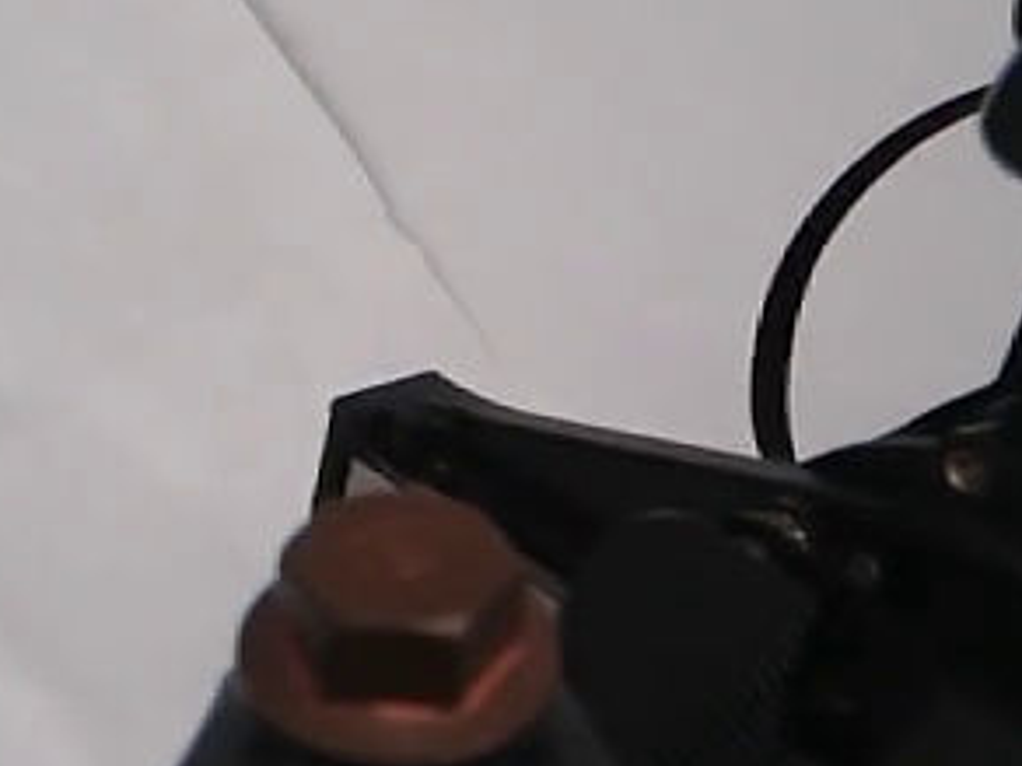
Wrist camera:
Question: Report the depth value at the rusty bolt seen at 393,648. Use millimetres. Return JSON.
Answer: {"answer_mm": 99}

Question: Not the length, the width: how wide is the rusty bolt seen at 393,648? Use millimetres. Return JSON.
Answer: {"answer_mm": 19}

